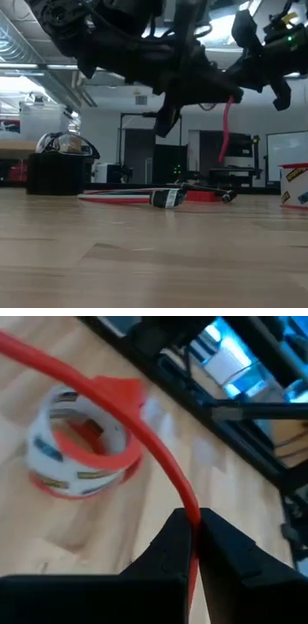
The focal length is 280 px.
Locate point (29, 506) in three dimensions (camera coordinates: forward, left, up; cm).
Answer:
(21.0, 9.4, -2.7)

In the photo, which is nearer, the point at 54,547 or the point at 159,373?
the point at 54,547

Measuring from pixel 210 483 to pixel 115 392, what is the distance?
19.9 cm

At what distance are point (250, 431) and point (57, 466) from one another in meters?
0.42

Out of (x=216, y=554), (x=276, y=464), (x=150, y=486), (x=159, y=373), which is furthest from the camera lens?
(x=276, y=464)

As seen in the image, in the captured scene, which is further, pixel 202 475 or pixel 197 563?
pixel 202 475

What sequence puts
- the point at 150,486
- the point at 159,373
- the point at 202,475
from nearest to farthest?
1. the point at 150,486
2. the point at 202,475
3. the point at 159,373

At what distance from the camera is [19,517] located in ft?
0.66

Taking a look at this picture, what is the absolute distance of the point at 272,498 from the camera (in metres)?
0.49

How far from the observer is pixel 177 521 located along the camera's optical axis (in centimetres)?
8.7

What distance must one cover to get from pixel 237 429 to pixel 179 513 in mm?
439

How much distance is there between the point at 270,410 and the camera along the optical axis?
42.8cm

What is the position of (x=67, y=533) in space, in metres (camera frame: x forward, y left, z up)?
(0.217, 0.068, -0.050)

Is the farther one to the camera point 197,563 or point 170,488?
point 170,488

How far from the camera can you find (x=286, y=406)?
0.42 meters

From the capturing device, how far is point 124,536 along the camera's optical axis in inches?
9.88

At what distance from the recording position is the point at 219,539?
0.07 meters

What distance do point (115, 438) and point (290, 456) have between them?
3.558 feet

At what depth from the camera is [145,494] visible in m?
0.29

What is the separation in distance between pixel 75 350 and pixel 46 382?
8.2cm

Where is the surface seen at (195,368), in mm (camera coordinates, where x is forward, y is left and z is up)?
(546, -82, 200)

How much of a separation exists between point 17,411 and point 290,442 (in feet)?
3.95

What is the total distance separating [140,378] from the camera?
407 millimetres
